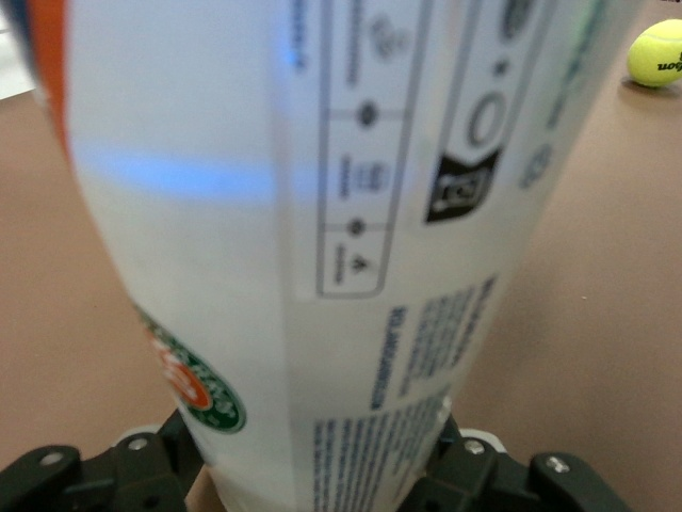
Q: Which of pixel 47,474 or pixel 494,272 is the shorter distance from the camera?
A: Pixel 494,272, it seems.
Q: Is it more than 7 centimeters from the camera to pixel 252,212? Reply YES or NO.
A: NO
Q: From the camera, how far is pixel 589,419? I need it in cm.
A: Maybe 18.6 centimeters.
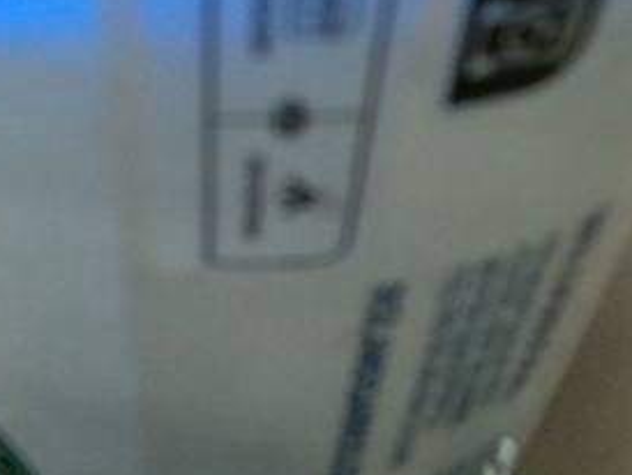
Q: Is it more than 20 centimeters from the camera to pixel 386,464? Reply YES or NO.
A: NO
Q: From the camera, how far is pixel 317,413? I need it in cm.
A: Maybe 6.9 centimeters.
